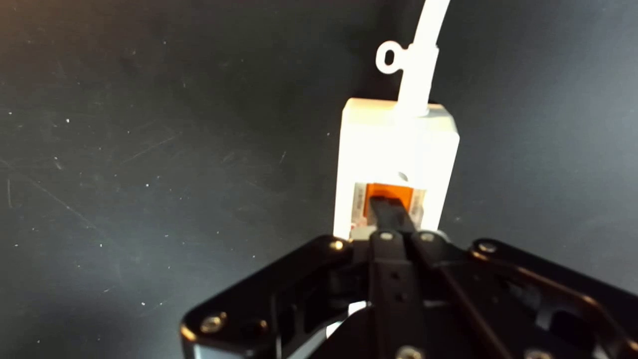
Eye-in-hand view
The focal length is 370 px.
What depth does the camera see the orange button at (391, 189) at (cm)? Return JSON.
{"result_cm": 17.2}

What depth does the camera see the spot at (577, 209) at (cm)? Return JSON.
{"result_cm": 20.3}

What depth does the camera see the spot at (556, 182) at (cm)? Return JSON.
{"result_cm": 19.6}

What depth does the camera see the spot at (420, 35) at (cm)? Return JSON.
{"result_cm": 15.3}

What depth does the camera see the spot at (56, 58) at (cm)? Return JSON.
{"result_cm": 19.5}

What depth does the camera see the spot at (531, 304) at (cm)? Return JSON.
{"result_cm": 11.0}

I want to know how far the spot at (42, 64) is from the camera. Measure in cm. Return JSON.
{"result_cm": 19.8}

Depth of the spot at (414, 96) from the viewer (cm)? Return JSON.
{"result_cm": 16.2}

